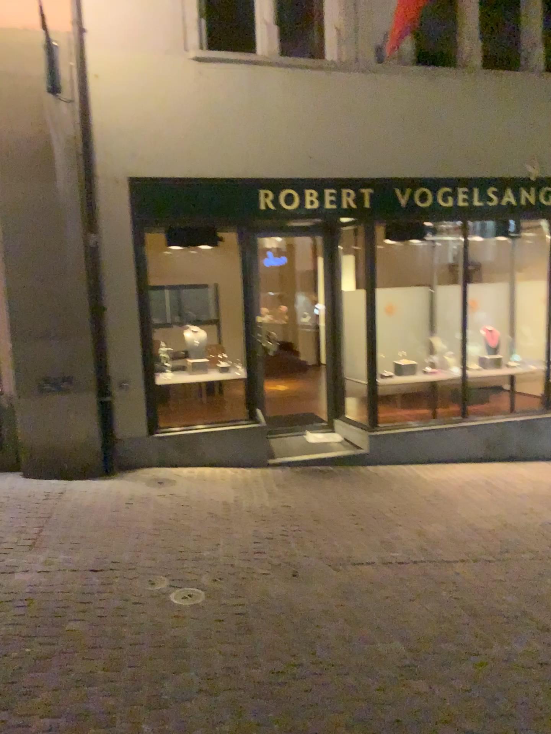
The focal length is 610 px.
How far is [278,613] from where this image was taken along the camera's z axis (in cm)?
328

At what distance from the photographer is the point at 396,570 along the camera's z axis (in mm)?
3898

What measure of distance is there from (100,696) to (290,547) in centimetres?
190

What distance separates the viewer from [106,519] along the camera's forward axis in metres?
4.53

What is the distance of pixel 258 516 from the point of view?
480cm

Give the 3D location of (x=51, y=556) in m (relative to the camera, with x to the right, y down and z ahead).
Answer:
(-1.41, 1.25, 3.86)

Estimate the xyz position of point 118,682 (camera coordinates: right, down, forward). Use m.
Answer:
(-0.67, 1.38, 2.60)

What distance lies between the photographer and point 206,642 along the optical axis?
2.96 m

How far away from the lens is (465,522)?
15.8ft

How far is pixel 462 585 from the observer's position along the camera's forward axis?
373cm

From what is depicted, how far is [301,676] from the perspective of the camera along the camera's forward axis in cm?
272

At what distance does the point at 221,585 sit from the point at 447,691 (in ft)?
4.68

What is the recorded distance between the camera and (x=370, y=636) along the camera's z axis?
3.09 metres

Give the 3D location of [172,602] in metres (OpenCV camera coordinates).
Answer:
(-0.56, 1.34, 3.35)
